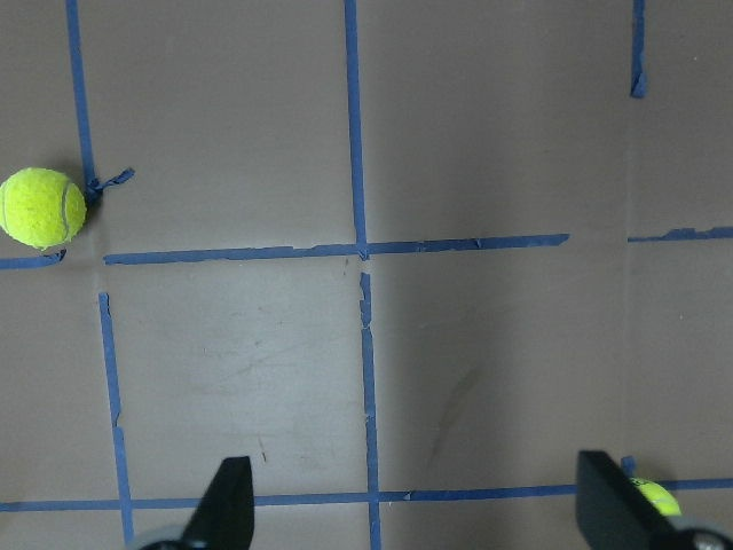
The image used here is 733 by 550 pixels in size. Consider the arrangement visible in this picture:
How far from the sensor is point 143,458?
1.668 ft

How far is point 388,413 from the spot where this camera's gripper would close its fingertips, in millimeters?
346

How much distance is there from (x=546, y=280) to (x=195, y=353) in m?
0.330

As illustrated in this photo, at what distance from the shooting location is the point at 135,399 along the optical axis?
1.641 feet

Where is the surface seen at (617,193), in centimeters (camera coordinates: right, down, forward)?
(21.8, -7.2, 46.8)

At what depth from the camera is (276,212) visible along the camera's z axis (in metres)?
0.474

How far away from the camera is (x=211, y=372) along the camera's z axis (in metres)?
0.496

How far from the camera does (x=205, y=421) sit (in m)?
0.502

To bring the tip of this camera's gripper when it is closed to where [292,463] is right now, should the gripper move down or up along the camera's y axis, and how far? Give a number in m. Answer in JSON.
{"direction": "down", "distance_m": 0.123}

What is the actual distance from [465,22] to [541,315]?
26.5cm

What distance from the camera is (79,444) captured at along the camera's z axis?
0.507m

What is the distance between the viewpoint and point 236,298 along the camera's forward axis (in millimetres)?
486

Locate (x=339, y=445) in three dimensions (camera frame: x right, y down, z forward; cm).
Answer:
(-3.0, 16.3, 50.3)

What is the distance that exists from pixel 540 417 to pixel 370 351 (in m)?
0.171

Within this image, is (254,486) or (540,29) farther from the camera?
(254,486)

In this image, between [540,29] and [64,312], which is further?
[64,312]

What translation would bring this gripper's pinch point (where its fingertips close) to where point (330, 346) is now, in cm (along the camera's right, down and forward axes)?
(-5.0, 0.9, 33.0)

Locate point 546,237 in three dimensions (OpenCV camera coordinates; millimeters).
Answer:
(157, -32, 474)

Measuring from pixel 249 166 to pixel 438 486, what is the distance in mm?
347

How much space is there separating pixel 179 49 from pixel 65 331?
27.6cm

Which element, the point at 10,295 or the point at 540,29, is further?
the point at 10,295

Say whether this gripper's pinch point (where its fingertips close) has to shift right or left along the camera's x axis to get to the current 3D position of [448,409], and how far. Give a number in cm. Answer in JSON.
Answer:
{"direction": "right", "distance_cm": 6.0}

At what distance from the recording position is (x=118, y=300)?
487 millimetres

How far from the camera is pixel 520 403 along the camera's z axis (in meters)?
0.495

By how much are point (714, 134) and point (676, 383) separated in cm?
22.6
